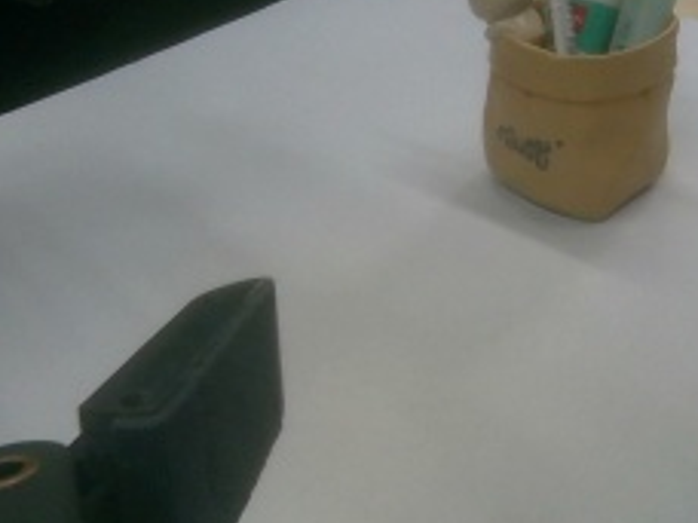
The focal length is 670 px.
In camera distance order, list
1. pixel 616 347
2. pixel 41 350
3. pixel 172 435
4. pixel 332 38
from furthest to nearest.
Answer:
pixel 332 38 → pixel 41 350 → pixel 616 347 → pixel 172 435

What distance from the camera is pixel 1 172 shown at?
17.20 inches

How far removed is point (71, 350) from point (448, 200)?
176mm

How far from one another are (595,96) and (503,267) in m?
0.08

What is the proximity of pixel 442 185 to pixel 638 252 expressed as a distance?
4.16 inches

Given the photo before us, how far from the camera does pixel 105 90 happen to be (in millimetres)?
513

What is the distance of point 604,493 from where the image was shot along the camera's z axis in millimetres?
185

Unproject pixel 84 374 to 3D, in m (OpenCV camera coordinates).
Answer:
(-0.102, 0.045, 0.278)

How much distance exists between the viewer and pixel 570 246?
0.27m

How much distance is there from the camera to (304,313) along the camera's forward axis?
0.28 metres

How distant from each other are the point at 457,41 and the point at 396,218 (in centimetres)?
21.2

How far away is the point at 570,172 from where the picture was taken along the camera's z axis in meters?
0.27

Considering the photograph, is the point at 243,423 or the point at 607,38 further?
the point at 607,38

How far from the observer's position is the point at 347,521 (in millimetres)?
200

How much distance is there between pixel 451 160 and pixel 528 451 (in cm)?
18.2

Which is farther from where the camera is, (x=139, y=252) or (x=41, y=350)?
(x=139, y=252)

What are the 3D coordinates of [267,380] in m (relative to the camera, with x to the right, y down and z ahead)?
(-0.010, 0.016, 0.088)

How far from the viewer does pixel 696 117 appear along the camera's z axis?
1.086ft

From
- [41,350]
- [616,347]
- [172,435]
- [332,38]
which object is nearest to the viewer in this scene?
[172,435]

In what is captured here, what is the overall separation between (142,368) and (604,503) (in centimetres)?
15.6

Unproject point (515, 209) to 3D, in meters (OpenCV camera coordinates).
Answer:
(0.078, -0.024, 0.302)

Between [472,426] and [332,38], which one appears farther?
[332,38]

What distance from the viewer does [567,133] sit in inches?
10.20
